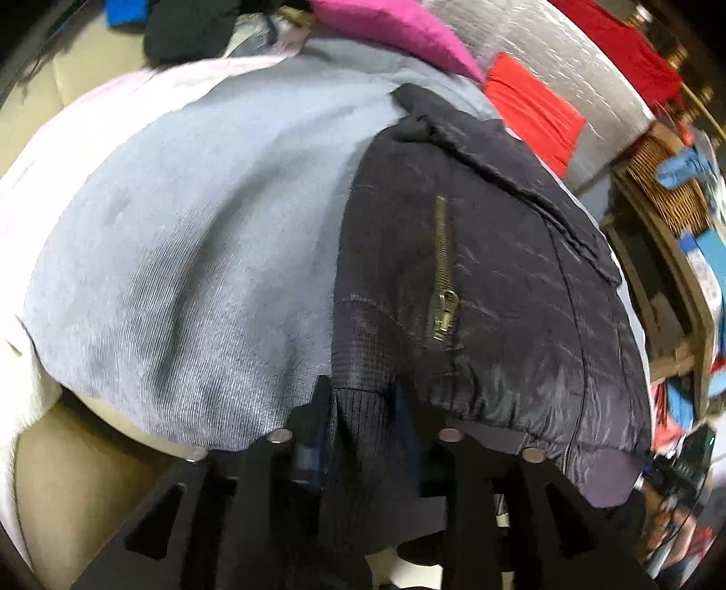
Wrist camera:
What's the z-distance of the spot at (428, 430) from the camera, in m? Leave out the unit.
0.079

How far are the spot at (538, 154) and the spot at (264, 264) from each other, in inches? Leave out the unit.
36.7

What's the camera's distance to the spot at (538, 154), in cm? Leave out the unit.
65.6

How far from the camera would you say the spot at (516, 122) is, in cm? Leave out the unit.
62.5

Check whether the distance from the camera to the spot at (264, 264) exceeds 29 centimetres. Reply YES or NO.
NO

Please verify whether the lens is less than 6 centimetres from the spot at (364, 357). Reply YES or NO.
NO

